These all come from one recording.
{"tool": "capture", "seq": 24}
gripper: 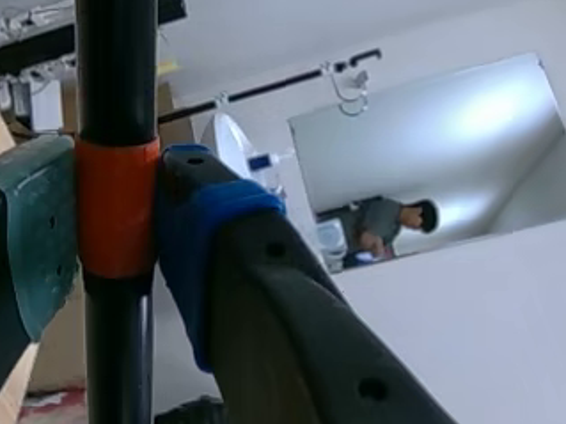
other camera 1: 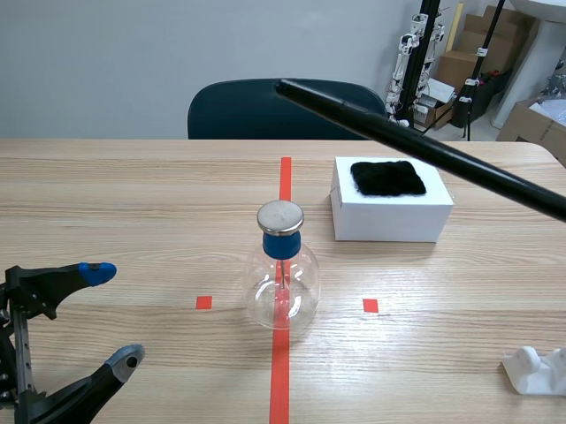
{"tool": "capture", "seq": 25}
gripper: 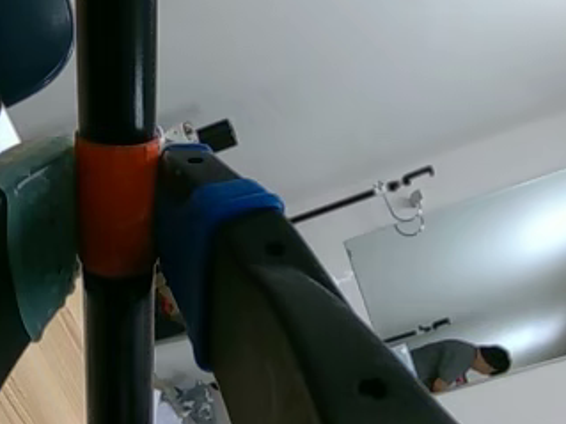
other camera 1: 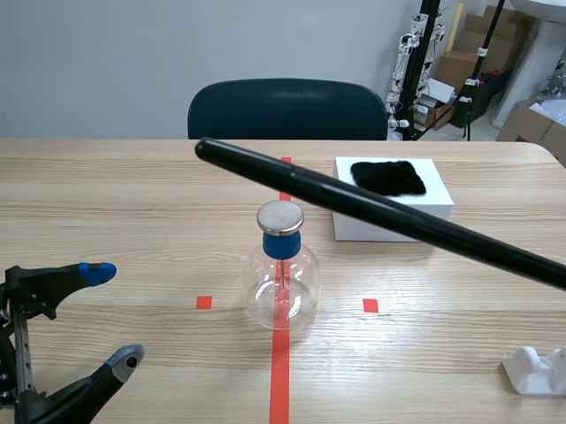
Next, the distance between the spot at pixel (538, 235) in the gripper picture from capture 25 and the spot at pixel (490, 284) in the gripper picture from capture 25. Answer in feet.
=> About 0.8 ft, straight-line.
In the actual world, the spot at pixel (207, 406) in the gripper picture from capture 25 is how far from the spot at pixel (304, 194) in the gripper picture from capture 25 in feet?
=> Roughly 2.8 ft in a straight line.
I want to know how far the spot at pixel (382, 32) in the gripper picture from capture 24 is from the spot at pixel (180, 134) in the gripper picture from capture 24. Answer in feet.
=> Around 2.7 ft.
